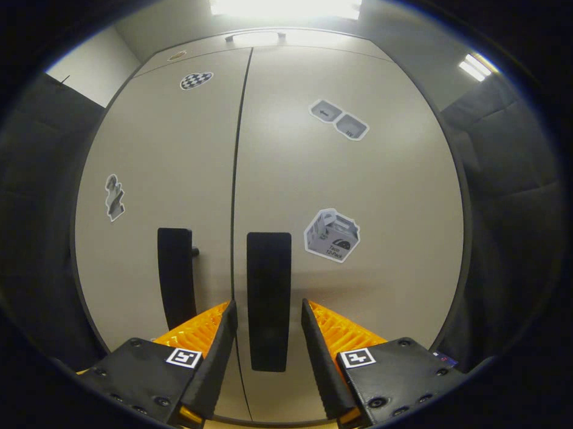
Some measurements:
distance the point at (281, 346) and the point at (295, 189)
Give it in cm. 14.1
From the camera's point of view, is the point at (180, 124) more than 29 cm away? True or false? False.
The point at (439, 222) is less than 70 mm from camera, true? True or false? False.
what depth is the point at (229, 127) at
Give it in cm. 16.9
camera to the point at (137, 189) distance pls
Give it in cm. 16.2
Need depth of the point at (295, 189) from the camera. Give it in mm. 160
